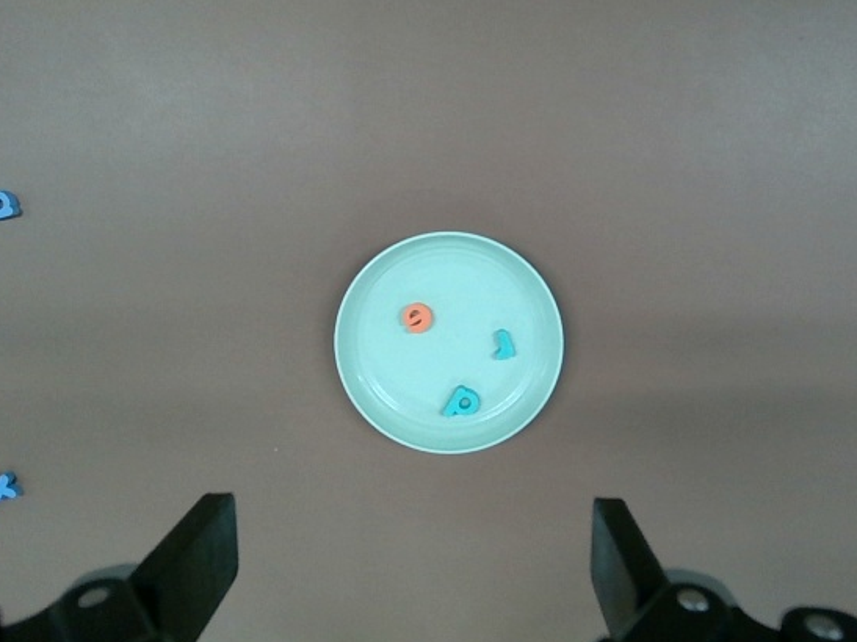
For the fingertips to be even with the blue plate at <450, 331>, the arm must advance 38 cm.
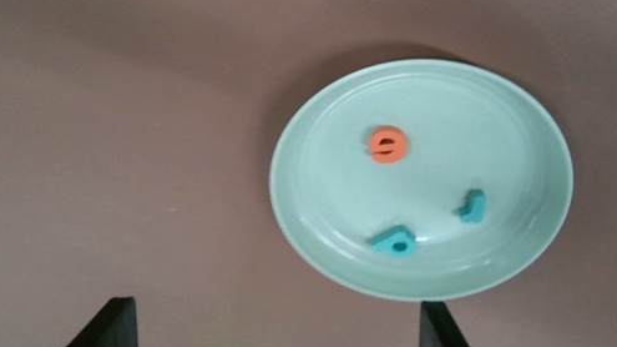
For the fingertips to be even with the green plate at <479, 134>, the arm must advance 16 cm.
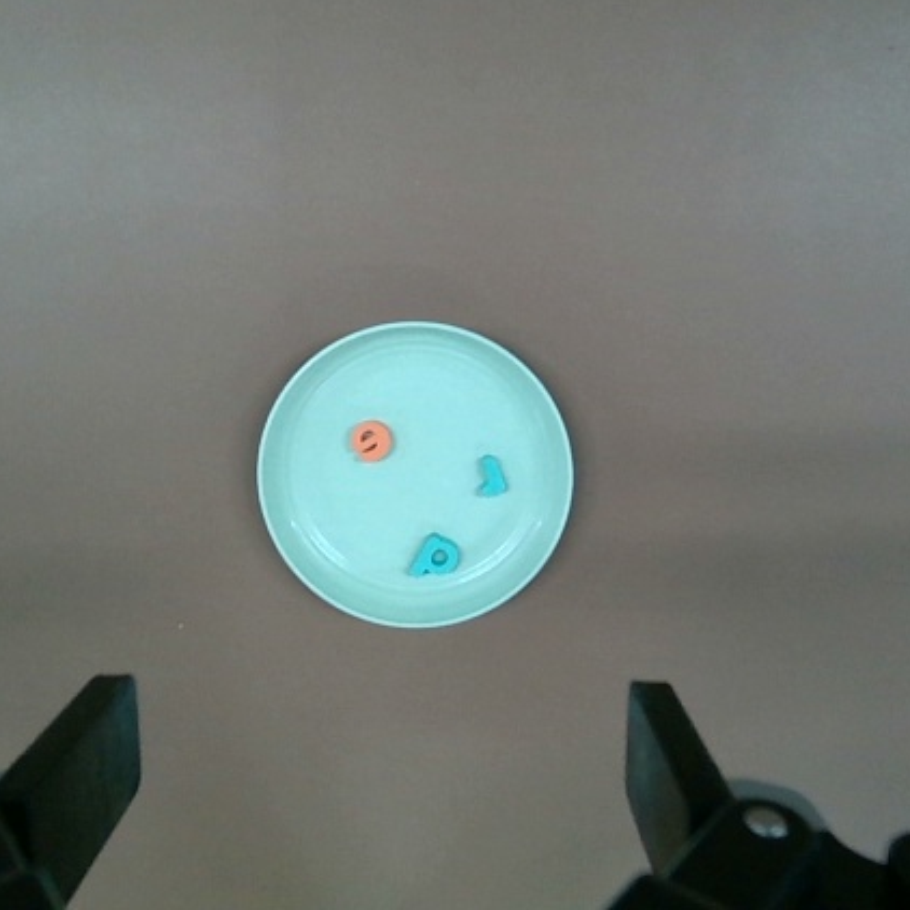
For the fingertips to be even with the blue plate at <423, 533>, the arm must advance 38 cm.
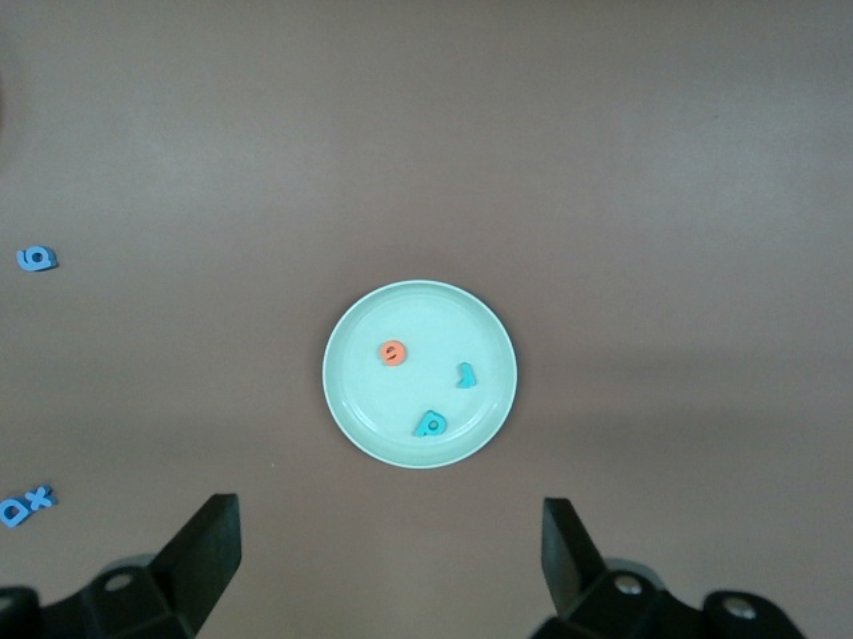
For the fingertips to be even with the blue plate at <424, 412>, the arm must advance 38 cm.
